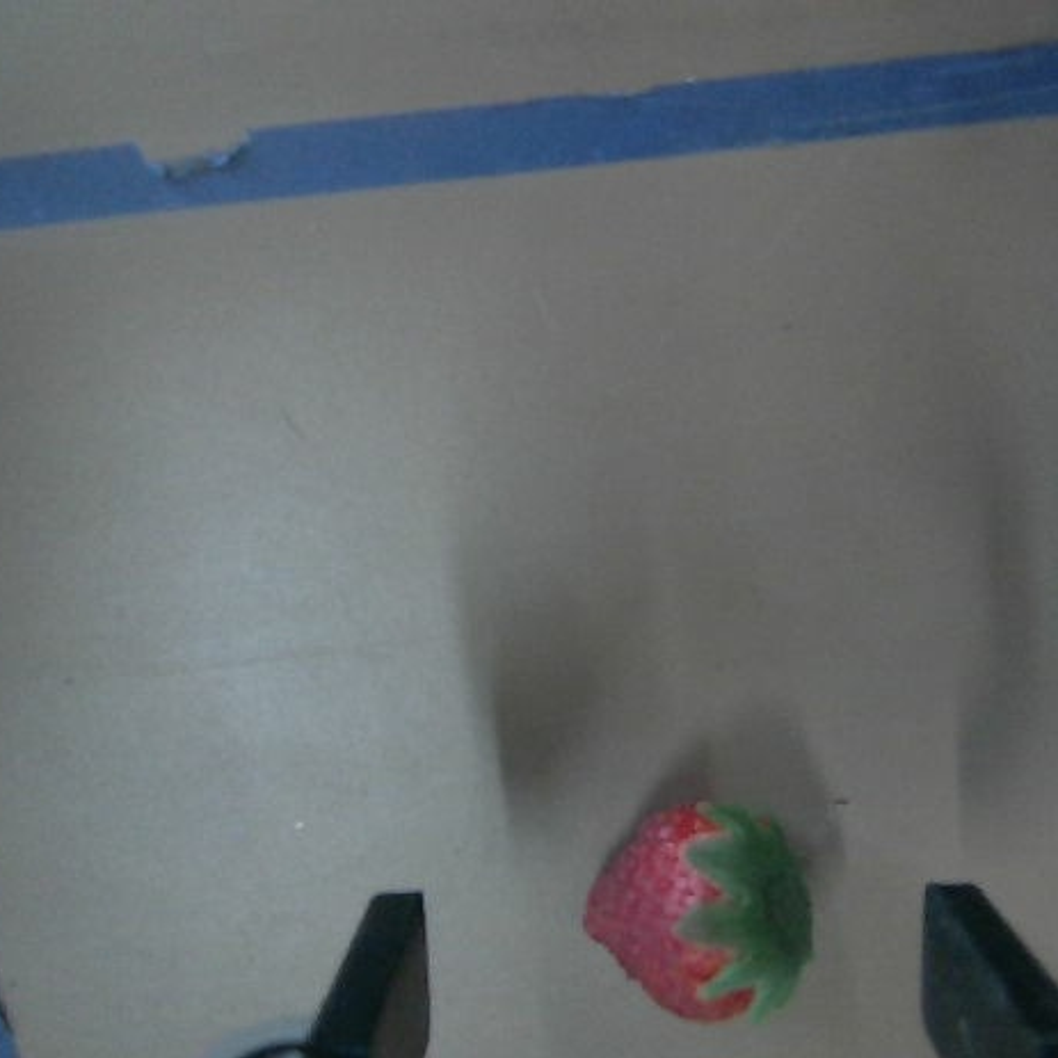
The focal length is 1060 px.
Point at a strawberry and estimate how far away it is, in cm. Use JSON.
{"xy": [702, 903], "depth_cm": 14.8}
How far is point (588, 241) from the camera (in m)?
0.157
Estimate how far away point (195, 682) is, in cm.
17.4
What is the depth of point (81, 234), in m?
0.158
